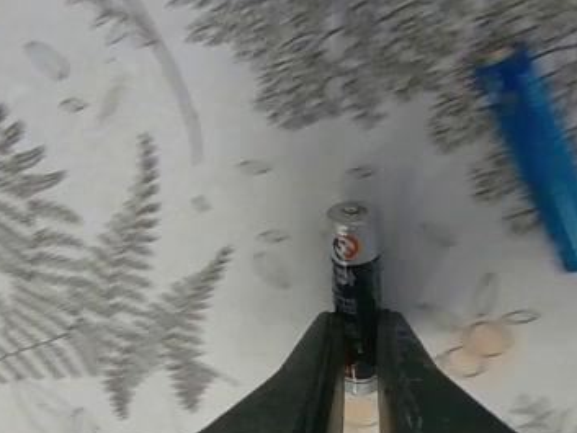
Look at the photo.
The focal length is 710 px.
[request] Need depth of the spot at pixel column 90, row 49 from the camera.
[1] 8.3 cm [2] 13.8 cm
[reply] [2] 13.8 cm
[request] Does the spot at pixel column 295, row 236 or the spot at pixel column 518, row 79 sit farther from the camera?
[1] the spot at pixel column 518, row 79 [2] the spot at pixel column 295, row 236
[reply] [2] the spot at pixel column 295, row 236
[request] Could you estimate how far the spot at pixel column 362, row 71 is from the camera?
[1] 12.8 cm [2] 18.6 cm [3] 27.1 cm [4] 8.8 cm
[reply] [1] 12.8 cm
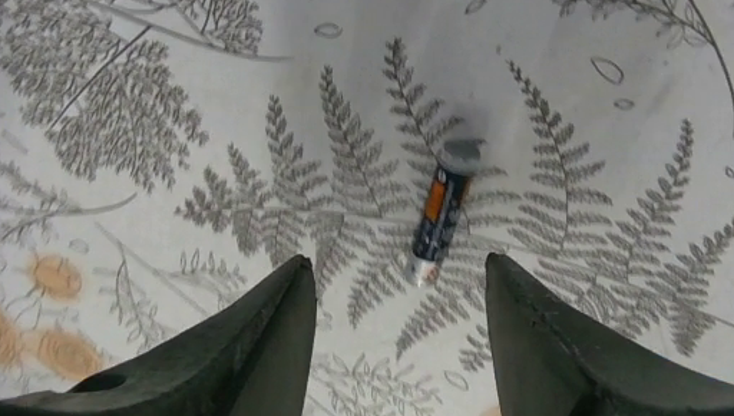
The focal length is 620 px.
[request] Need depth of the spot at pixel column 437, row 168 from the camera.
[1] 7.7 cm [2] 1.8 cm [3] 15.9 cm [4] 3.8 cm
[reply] [3] 15.9 cm
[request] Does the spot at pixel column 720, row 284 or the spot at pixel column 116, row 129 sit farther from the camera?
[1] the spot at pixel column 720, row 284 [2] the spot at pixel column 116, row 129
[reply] [2] the spot at pixel column 116, row 129
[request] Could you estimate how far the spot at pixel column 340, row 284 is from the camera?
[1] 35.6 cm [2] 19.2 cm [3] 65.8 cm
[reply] [2] 19.2 cm
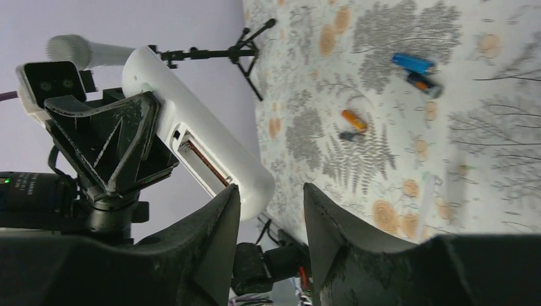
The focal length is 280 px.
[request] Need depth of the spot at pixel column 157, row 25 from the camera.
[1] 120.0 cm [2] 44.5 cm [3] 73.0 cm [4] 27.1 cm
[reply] [3] 73.0 cm
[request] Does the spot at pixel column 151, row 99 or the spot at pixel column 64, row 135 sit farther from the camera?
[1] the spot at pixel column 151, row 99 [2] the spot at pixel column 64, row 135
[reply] [2] the spot at pixel column 64, row 135
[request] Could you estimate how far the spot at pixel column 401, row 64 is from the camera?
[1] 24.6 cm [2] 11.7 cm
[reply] [1] 24.6 cm
